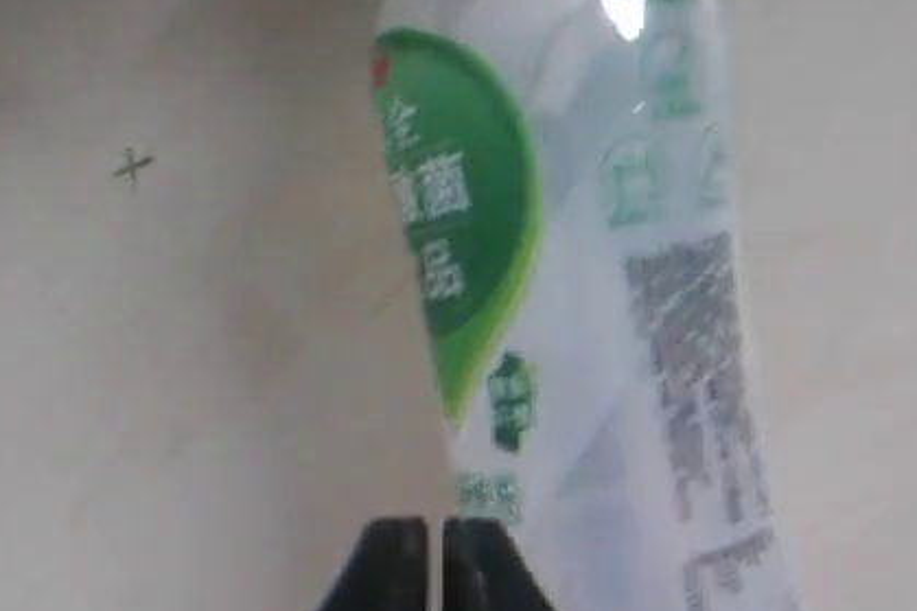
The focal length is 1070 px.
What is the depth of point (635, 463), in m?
0.170
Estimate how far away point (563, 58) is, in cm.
16.6
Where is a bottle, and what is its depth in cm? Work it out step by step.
Pixel: (552, 104)
Edge pixels: (428, 321), (736, 277)
Size in the image = √((736 - 428)² + (321 - 277)²) = 311 px
Real size ≈ 5.2 cm
Distance = focal length × real size / size in the image = 1070 × 5.2 / 311 = 17.9 cm
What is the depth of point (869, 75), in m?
0.219
